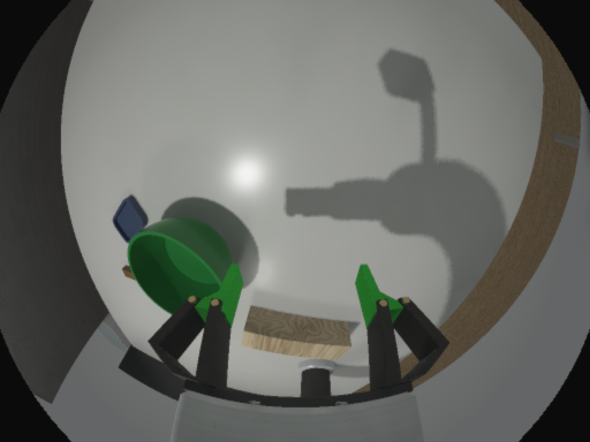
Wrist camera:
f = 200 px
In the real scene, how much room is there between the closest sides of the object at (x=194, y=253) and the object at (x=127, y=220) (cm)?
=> 2.7
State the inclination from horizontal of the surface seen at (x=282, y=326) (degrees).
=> 90
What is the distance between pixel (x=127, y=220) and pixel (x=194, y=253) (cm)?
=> 18.6
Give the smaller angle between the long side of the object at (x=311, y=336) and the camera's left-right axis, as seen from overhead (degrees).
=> 13
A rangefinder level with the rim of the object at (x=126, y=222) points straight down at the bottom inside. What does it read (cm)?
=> 0.8
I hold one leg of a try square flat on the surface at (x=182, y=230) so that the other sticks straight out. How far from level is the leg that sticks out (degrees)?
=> 5
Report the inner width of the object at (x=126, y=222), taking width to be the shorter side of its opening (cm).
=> 4.4
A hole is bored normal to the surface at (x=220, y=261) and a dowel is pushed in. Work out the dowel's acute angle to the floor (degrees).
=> 6
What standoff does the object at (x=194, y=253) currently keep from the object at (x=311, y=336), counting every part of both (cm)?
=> 4.6
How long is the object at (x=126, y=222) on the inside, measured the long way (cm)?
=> 7.0
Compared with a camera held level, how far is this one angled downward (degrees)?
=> 65
